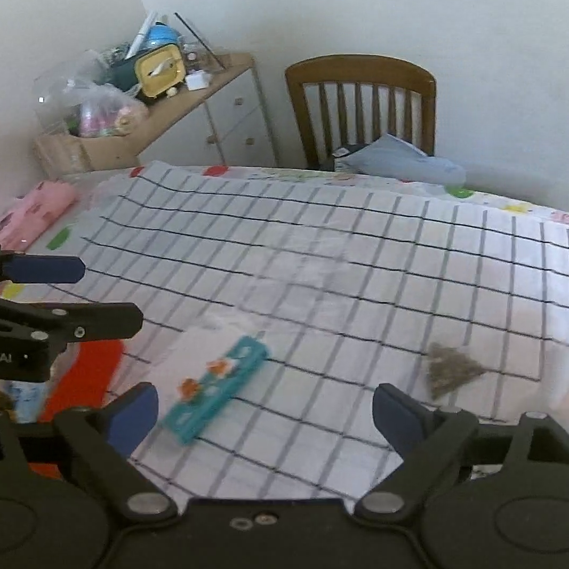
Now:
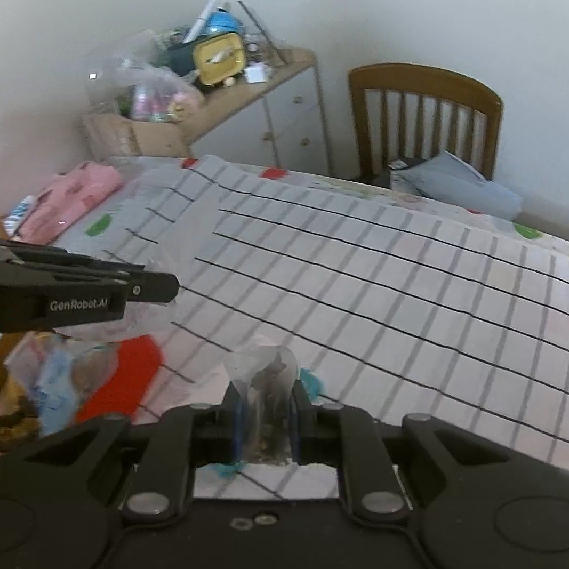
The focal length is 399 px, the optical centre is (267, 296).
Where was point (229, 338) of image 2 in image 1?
[181, 321]
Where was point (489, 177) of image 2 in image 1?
[431, 153]
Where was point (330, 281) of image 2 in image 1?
[271, 258]
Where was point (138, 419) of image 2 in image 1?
[105, 403]
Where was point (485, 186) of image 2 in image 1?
[427, 162]
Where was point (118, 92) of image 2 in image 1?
[65, 113]
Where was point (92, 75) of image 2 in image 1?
[41, 99]
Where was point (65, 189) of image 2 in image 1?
[24, 210]
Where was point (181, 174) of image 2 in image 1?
[130, 182]
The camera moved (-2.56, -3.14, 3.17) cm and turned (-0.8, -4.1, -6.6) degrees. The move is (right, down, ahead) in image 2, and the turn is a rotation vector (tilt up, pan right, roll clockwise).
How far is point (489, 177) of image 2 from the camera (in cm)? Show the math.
Same point in image 1: (431, 153)
Lens distortion: too large to triangulate
Depth by eye ≈ 85.4 cm
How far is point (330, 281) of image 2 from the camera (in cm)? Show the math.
Same point in image 1: (271, 258)
Lens distortion: small
Without the rotation = (271, 258) rotated by (0.8, 4.1, 6.6) degrees = (304, 255)
Disparity in x = 304 − 330 = -26 px
Pixels from centre = 304 − 267 = 37 px
Depth = (focal length × move right − pixels from centre × move ahead) ÷ disparity = (399 × (-2.56) − 37 × 3.17) ÷ (-26) = (-1021.44 − 117.29) ÷ (-26) = -1138.73 ÷ (-26) = 43.8 cm
